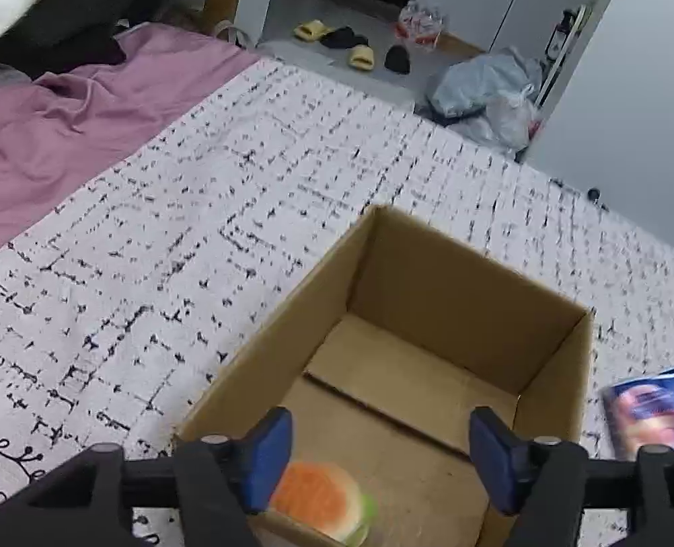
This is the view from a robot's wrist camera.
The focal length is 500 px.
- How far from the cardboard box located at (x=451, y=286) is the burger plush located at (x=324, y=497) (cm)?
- 15.6 cm or so.
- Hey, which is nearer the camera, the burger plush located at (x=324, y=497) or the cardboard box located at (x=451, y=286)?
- The burger plush is in front.
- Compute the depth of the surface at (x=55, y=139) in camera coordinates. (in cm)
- Its depth is about 44.9 cm.
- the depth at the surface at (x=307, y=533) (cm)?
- Depth: 15.7 cm.
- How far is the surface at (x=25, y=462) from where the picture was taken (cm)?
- The camera is 23.2 cm from the surface at (x=25, y=462).
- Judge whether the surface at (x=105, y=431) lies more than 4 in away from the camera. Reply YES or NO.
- YES.
